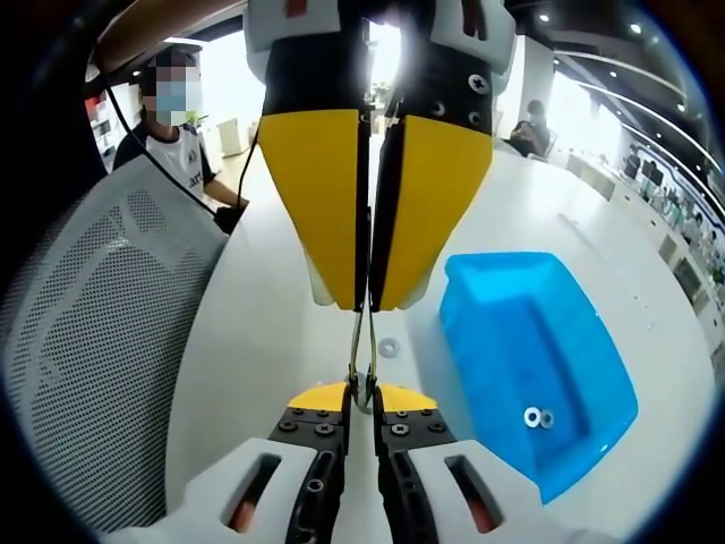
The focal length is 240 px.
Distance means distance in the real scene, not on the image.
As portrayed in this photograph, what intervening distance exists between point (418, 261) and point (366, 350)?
0.126 metres

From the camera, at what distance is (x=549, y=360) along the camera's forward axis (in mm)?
147

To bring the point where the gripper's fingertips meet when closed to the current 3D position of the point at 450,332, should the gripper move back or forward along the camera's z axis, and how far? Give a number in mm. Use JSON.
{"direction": "forward", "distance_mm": 39}

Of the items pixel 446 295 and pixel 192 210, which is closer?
pixel 446 295

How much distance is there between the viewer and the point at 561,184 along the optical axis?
20.39 inches

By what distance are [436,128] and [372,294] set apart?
0.043m

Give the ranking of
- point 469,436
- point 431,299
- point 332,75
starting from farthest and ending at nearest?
point 431,299 → point 469,436 → point 332,75

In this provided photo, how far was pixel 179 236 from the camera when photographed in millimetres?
197

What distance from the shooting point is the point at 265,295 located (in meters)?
0.201

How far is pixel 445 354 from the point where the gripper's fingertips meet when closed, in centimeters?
6.7

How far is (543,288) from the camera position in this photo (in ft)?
0.586

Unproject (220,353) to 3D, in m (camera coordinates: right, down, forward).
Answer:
(-0.113, 0.059, 0.156)

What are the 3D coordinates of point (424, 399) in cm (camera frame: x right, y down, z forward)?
(2.4, 5.0, 8.7)

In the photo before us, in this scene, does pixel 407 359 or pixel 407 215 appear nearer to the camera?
pixel 407 215

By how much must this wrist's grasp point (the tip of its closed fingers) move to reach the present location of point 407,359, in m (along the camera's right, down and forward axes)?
(0.026, -0.003, 0.035)

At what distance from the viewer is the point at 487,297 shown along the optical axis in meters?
0.186

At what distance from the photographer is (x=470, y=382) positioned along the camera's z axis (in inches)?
5.19

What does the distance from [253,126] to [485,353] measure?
15.431 feet

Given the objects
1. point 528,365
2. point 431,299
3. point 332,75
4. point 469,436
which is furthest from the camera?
point 431,299

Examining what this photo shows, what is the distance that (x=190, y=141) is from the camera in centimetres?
53.8

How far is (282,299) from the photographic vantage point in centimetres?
19.7

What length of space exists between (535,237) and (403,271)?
332mm

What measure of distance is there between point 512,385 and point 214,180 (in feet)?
3.172

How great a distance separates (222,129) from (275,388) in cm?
413.3

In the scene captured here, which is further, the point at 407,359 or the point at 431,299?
the point at 431,299

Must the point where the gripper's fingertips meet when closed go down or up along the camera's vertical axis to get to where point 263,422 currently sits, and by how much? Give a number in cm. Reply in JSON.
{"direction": "down", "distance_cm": 3.1}

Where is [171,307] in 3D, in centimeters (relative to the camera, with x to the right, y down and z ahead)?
(-18.9, 3.0, 17.7)
